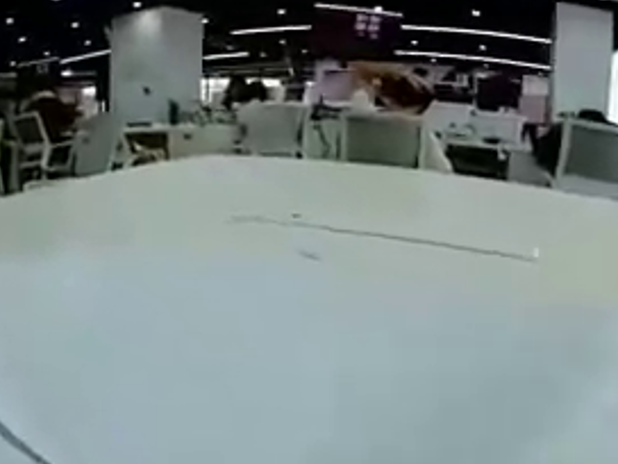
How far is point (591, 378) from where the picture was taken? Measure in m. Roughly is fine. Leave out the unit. 0.20
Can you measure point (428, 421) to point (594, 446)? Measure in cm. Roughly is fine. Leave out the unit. 7
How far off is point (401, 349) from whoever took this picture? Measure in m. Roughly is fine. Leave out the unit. 0.23
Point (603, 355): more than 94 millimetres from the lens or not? yes
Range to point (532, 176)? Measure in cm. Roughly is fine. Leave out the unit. 282
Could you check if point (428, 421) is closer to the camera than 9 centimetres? no
